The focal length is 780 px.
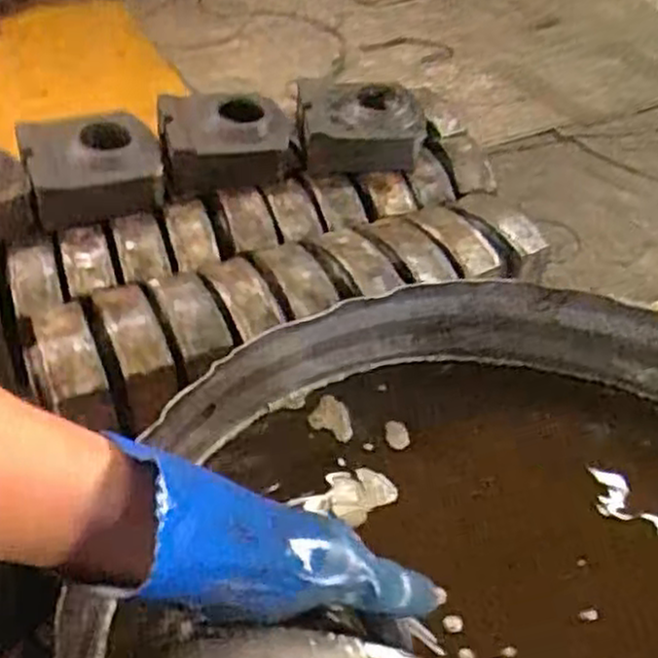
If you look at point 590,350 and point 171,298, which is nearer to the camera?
point 590,350

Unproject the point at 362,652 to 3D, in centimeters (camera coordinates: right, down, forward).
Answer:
(1.8, 17.8, 42.7)

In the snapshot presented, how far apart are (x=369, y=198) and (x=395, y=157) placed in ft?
0.25

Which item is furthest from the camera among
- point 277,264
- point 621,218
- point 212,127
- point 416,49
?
point 416,49

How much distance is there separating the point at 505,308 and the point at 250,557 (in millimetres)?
371

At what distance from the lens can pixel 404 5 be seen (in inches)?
83.22

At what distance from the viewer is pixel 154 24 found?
6.656 ft

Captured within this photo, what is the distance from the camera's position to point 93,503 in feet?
1.19

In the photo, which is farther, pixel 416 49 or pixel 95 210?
pixel 416 49

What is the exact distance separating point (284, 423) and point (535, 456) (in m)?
0.21

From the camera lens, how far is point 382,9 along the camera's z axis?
2.11 metres

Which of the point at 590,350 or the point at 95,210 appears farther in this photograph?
the point at 95,210

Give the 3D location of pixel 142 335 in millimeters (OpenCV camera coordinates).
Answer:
(-232, 8, 955)

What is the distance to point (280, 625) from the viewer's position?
1.426ft

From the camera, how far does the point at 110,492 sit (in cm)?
36.8

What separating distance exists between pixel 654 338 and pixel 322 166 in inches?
26.05

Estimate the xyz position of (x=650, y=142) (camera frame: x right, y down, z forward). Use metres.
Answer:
(0.696, -0.404, 1.723)

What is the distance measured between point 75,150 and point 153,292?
0.855 ft

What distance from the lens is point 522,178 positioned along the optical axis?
1.59 m

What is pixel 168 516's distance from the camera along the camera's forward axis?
0.34m

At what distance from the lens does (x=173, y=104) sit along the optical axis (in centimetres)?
120.1

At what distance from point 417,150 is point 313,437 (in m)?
0.71

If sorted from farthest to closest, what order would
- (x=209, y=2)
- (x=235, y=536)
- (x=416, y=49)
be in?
(x=209, y=2) → (x=416, y=49) → (x=235, y=536)
